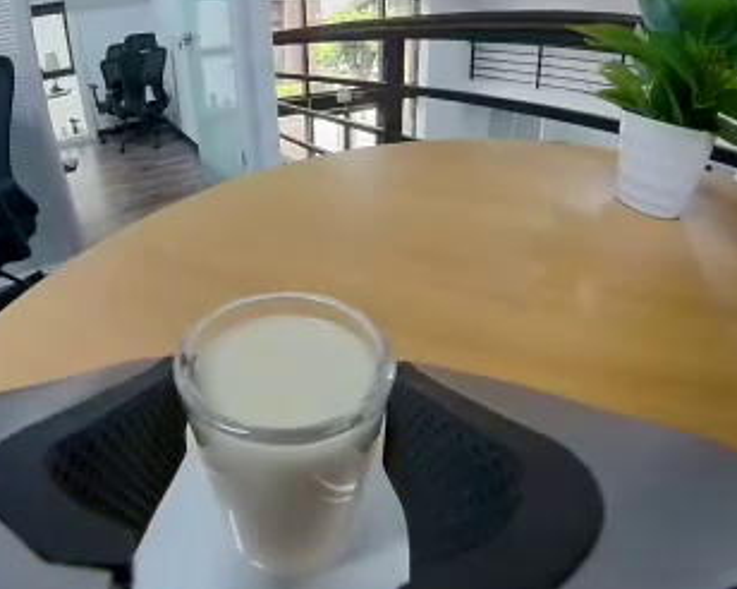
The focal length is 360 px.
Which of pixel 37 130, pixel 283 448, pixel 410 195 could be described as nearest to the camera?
pixel 283 448

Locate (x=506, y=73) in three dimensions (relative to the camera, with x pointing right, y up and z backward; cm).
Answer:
(274.2, 388.7, -582.9)

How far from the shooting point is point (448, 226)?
0.329 meters

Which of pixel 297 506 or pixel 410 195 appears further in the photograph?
pixel 410 195

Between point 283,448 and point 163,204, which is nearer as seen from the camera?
point 283,448

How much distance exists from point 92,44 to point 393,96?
4172 millimetres

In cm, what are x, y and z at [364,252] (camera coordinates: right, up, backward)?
(-0.2, 3.3, -29.1)

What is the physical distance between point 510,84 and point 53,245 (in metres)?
7.317

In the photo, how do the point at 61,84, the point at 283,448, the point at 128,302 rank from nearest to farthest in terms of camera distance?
the point at 283,448, the point at 128,302, the point at 61,84

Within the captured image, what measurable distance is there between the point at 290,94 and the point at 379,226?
17.654 ft

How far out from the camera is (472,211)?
353 millimetres

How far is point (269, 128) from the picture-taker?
1623mm

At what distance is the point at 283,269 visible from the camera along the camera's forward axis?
0.268 meters

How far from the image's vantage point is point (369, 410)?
8.7cm

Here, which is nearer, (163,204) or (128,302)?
(128,302)

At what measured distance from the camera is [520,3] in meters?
4.968

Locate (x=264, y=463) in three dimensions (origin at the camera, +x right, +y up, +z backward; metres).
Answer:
(-0.022, -0.040, -0.081)

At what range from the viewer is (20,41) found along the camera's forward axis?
28.55 inches

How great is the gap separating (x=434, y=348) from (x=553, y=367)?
68mm

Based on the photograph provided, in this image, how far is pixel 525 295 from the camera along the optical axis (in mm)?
253

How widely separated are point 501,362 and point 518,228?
0.164 m

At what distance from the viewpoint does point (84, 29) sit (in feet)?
8.339

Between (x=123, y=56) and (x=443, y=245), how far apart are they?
387.4 cm
